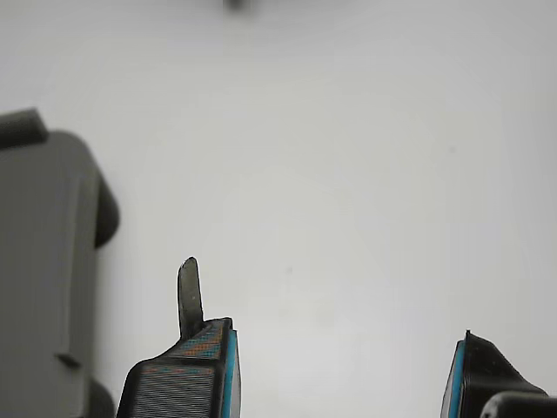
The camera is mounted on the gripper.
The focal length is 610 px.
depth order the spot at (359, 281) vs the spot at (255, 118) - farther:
spot at (255, 118)
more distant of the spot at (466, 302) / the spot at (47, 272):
spot at (466, 302)
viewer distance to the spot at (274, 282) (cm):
31.9
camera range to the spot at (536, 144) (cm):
35.2
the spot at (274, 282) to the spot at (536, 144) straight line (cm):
18.9
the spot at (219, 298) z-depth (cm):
31.6
